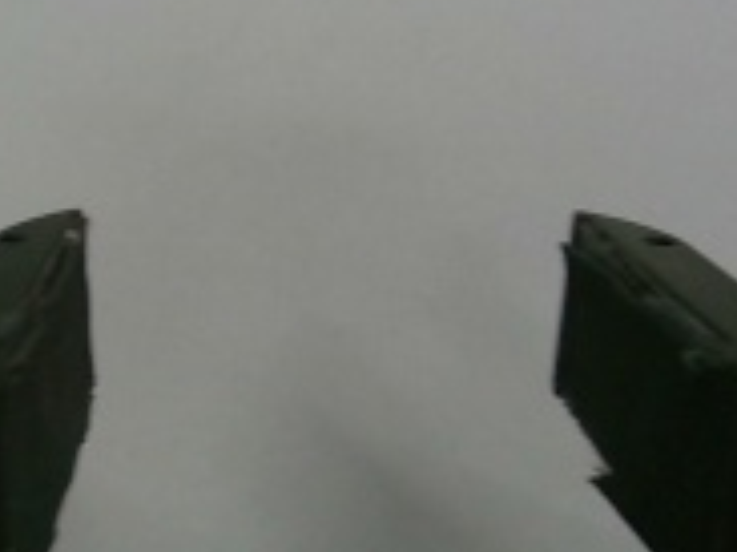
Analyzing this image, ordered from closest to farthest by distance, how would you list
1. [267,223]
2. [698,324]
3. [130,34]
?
1. [698,324]
2. [267,223]
3. [130,34]

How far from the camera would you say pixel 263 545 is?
0.423ft

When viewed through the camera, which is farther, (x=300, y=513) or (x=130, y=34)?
(x=130, y=34)

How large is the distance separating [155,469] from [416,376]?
4.4cm

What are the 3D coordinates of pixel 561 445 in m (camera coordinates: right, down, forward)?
(0.030, 0.026, 0.144)

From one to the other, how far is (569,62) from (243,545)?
0.394 feet

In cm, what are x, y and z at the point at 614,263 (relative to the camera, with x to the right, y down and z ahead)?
(2.4, -0.1, 9.0)

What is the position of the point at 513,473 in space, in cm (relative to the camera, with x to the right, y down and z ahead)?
(2.2, 3.0, 14.0)

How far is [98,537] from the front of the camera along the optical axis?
0.413 ft

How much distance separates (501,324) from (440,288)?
1.2cm

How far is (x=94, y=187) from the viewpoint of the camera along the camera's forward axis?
0.158 metres

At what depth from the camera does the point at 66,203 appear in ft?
0.509

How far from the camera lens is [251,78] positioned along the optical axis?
0.177 meters

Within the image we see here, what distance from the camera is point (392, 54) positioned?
0.185 metres

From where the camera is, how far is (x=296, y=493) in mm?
134

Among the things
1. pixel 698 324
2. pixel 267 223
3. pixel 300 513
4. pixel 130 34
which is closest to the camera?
pixel 698 324

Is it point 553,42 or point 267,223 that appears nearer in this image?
point 267,223

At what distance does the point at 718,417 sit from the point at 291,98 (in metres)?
0.119

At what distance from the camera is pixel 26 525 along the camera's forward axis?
0.235 ft

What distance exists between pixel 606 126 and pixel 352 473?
0.089 m

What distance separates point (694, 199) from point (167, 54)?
10.8 cm

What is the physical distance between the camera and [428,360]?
148 millimetres

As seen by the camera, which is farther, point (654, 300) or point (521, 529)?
point (521, 529)
